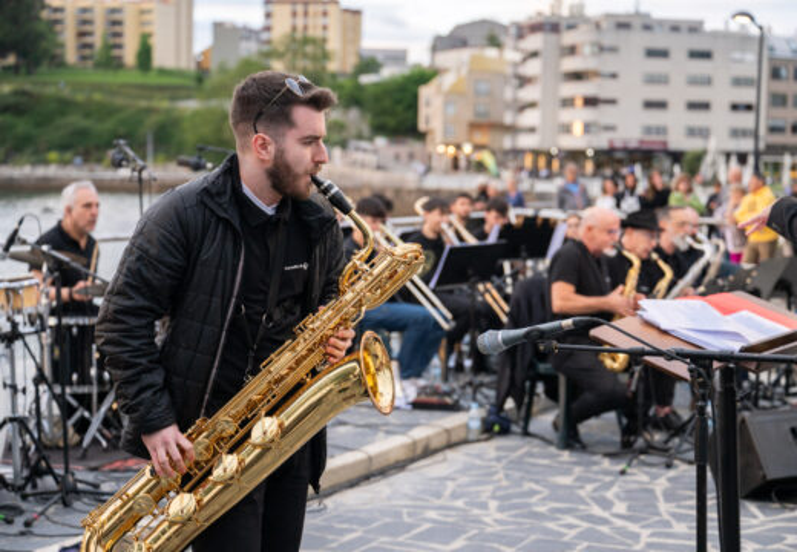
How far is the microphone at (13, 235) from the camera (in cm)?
621.5
